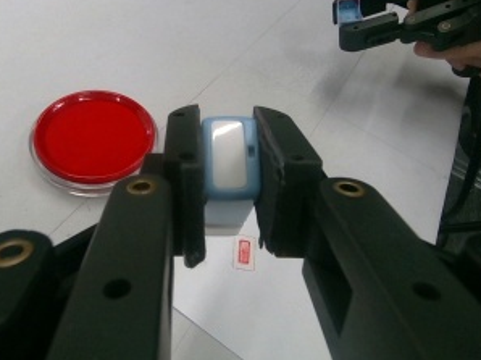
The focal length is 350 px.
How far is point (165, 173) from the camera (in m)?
0.089
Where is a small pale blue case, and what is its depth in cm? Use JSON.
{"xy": [228, 133], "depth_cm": 10.6}
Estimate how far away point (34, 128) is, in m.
0.214
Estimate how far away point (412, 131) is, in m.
0.300
